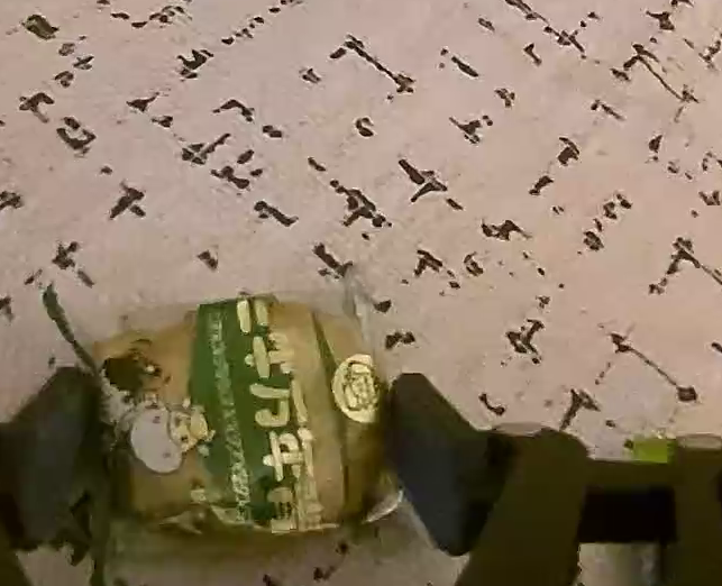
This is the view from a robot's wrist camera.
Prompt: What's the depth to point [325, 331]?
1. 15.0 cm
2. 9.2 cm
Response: 1. 15.0 cm

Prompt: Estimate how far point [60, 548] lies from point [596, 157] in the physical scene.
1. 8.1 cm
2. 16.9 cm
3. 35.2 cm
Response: 2. 16.9 cm

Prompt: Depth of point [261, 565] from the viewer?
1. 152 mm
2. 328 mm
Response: 1. 152 mm

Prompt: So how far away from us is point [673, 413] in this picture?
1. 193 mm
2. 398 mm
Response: 1. 193 mm

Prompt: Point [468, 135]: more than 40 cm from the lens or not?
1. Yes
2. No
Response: 2. No

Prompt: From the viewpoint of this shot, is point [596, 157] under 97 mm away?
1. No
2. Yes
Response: 1. No

